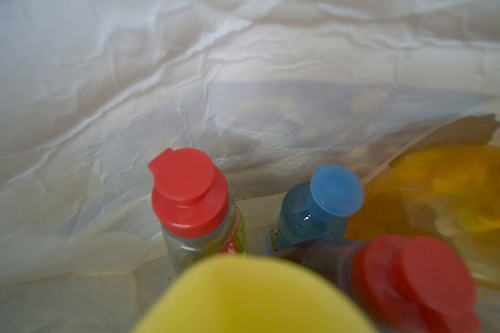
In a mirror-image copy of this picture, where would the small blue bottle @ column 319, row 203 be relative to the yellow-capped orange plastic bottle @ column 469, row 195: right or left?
right
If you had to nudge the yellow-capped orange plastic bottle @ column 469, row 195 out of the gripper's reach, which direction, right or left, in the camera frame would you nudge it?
right
